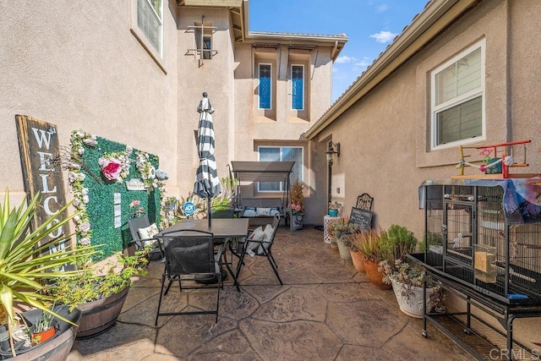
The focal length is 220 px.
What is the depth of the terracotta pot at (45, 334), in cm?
201.4
